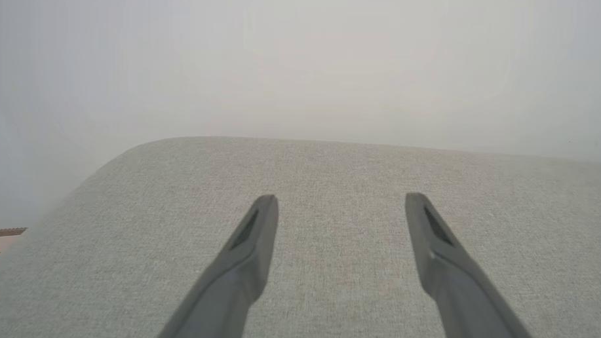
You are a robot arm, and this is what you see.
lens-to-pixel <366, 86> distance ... 586 mm
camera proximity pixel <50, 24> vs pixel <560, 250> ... pixel <560, 250>
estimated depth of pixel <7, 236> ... 688 mm
